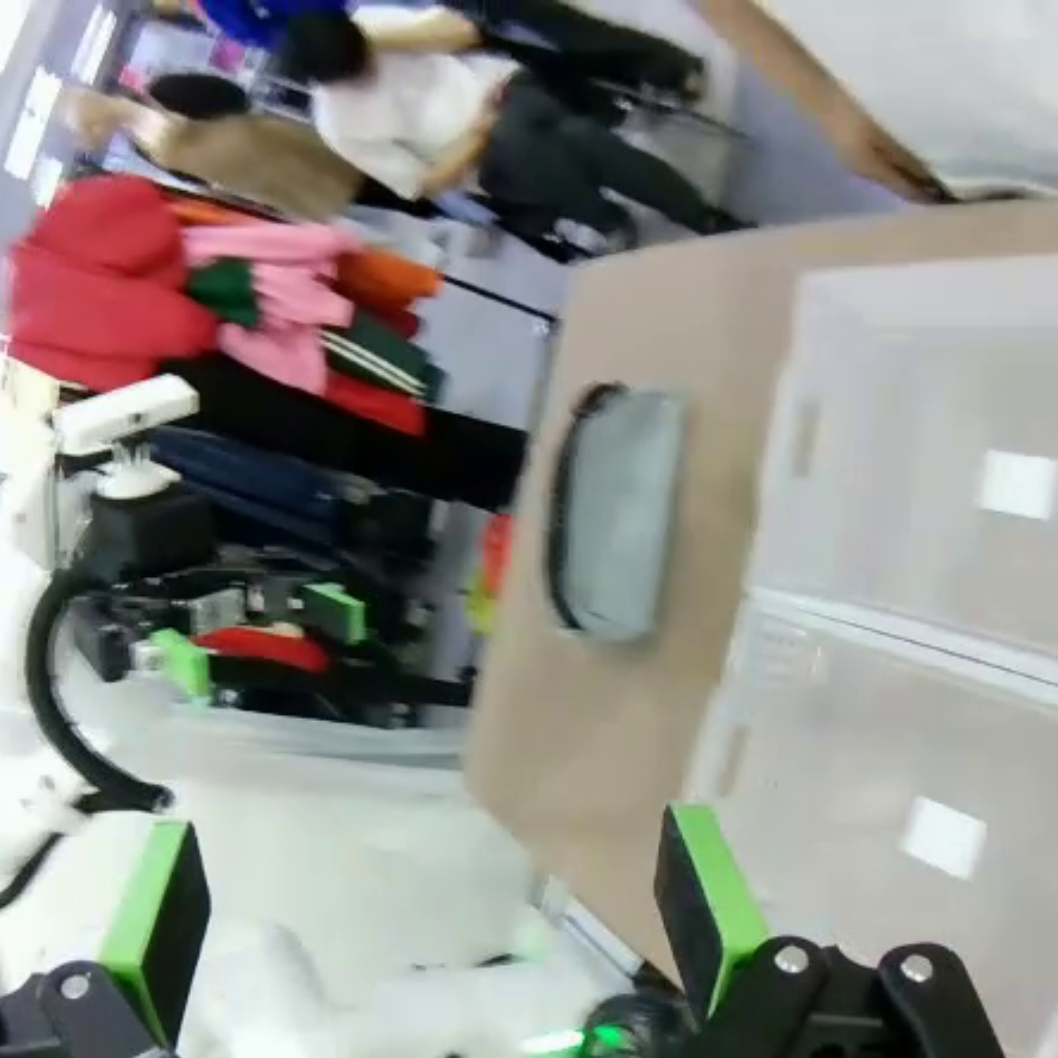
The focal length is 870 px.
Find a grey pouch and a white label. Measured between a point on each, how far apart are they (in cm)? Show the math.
Grey pouch: pixel (619, 452), depth ≈ 70.5 cm
White label: pixel (942, 838), depth ≈ 42.5 cm
Offset in the image plane ≈ 29.2 cm
Depth offset = 70.5 - 42.5 = 28.0 cm
Straight-line distance = sqrt(offset in the image plane^2 + depth offset^2) = sqrt(29.2^2 + 28.0^2) = 40.5 cm
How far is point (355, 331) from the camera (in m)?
1.764
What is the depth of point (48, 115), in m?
4.856
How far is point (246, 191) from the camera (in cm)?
276.0
